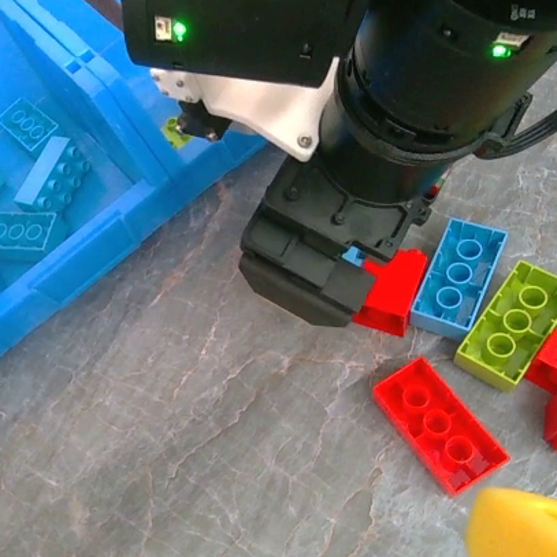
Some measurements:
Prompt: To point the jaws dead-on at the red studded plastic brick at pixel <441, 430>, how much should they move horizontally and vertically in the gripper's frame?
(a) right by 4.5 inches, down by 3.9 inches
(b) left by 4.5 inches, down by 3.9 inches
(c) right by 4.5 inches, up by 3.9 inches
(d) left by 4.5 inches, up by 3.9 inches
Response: (a)

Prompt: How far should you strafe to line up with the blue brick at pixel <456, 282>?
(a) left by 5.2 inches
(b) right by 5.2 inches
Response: (b)

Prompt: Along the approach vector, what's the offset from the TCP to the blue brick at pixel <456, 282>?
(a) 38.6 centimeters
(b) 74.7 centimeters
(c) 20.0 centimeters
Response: (c)

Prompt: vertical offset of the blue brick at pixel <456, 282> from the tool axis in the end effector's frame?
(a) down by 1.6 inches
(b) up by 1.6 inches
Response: (a)

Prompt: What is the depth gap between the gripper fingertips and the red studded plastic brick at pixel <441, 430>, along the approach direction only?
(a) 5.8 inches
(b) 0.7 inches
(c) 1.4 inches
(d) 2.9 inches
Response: (a)

